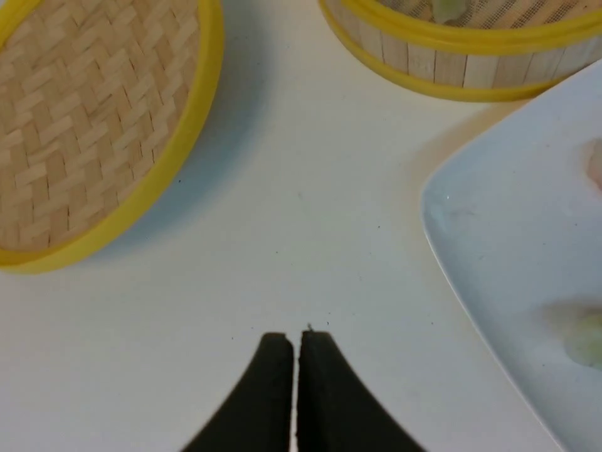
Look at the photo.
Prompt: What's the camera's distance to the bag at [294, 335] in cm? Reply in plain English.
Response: I can't spot any bag.

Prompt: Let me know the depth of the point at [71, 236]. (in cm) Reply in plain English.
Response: 34.3 cm.

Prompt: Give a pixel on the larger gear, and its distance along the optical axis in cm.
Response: I can't tell, because I don't see any larger gear.

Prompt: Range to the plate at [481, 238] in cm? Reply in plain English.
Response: The camera is 34.6 cm from the plate at [481, 238].

